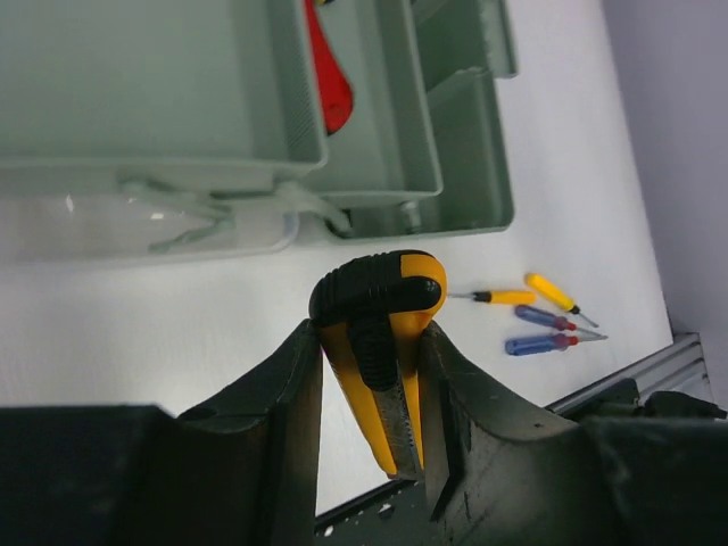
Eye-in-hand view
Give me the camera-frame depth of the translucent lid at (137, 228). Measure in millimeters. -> Close to 378 mm.
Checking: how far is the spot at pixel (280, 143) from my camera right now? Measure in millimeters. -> Estimated at 238 mm.
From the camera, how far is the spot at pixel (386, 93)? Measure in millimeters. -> About 357 mm.
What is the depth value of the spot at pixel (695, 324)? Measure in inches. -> Maybe 30.7 in.
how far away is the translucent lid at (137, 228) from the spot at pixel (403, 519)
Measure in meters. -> About 0.390 m.
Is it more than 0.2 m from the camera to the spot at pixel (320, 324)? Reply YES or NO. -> NO
